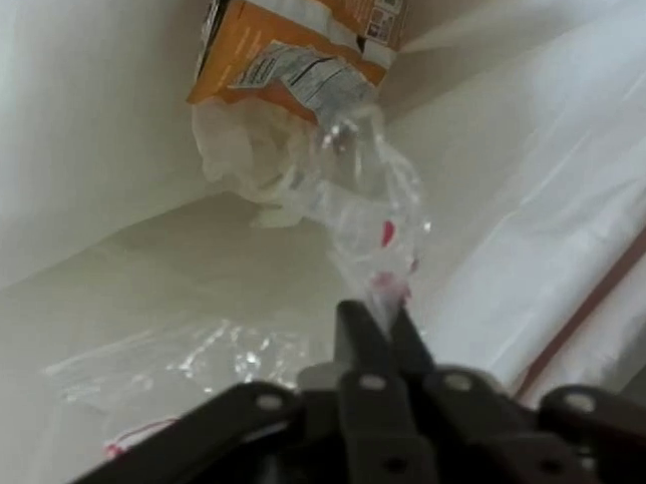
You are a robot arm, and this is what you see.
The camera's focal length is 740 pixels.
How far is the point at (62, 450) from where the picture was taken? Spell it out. Fourteen inches
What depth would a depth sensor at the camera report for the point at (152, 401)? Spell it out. Sixteen inches
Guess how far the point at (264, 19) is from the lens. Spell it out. Twenty inches
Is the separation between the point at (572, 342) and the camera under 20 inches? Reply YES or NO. YES
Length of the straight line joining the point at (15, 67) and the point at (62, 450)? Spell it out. Seven inches
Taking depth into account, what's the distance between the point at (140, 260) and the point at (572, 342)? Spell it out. Fourteen inches
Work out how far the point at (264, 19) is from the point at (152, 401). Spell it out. Eleven inches
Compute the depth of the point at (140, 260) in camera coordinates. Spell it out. Twenty-two inches
